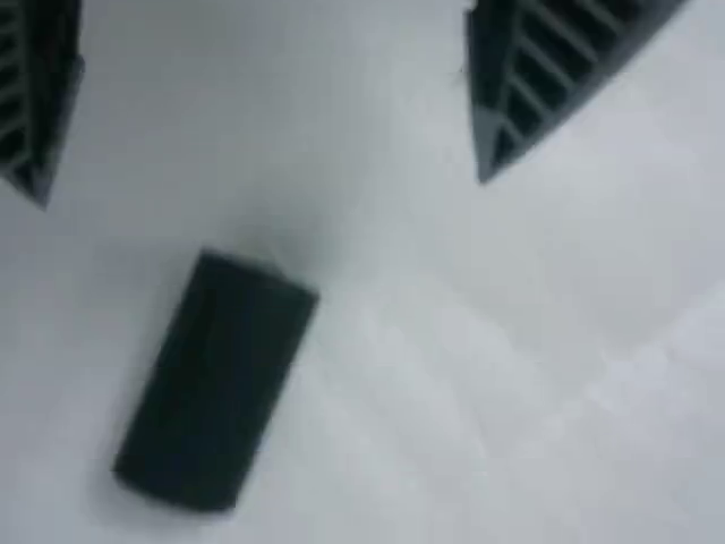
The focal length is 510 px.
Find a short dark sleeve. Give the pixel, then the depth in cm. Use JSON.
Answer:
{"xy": [214, 380], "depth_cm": 14.3}

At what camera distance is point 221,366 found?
143 millimetres

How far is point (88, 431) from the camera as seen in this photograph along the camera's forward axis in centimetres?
18.0

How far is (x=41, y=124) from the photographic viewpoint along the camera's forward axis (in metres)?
0.083

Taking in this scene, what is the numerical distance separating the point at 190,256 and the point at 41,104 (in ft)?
0.335

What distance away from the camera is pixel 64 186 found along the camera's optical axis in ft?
0.615

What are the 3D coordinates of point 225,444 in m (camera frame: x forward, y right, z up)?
(0.144, -0.042, -0.048)

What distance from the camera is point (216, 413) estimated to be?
14.4 centimetres

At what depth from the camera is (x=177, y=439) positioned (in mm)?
144

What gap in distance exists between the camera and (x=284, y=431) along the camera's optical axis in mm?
167

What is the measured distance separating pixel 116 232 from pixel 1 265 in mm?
45

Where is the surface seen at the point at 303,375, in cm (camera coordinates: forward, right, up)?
(16.9, -2.4, -3.4)

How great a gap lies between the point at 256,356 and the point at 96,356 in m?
0.076

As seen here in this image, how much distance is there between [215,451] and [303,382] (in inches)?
1.39

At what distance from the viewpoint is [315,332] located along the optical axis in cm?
17.0
